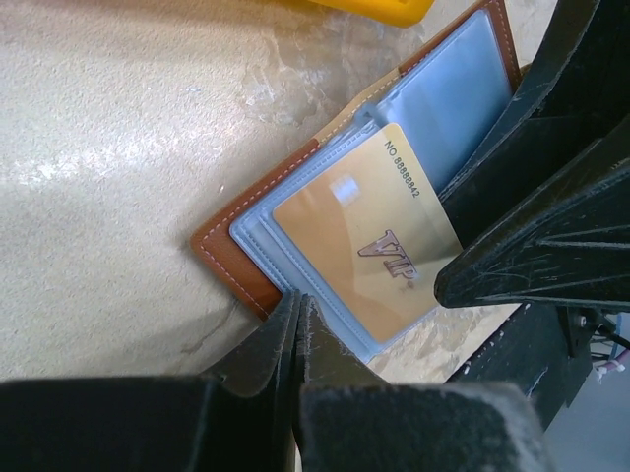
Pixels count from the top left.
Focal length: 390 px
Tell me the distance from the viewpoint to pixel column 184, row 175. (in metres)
0.13 meters.

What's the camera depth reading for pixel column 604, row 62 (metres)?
0.13 meters.

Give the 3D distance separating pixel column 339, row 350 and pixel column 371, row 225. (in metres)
0.06 meters.

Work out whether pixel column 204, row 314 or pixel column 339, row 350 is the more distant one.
Pixel column 204, row 314.

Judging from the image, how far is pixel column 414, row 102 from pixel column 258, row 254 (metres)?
0.08 meters.

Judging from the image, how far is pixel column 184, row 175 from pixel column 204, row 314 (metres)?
0.05 meters.

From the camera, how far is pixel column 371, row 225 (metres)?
0.14 meters.

